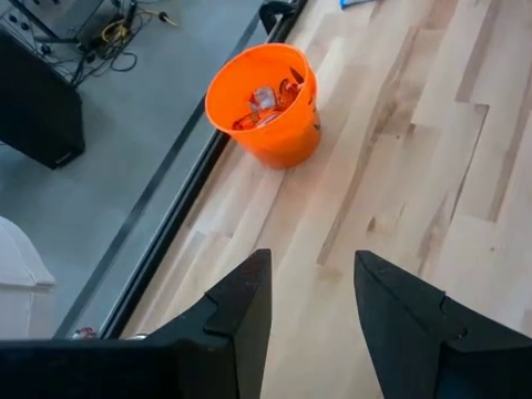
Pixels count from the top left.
[request] How far away is the orange bucket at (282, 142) from the hand's fingertips?
[A] 15.2 cm [B] 23.7 cm [C] 36.9 cm [D] 9.8 cm
[reply] C
